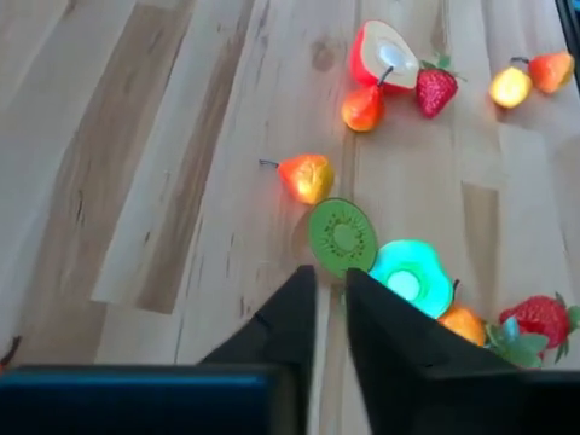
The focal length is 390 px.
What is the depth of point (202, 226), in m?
0.242
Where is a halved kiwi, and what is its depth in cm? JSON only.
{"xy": [342, 235], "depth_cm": 22.4}
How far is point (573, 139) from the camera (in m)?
0.345
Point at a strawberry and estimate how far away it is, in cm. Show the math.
Location: (436, 82)
Edges: (417, 87), (457, 87)
Size in pixels = 457 - 417 = 40 px
Physical size: about 3.0 cm
Distance from the camera = focal length * physical size / size in pixels = 390 * 3.0 / 40 = 29.2 cm
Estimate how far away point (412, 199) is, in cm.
28.2
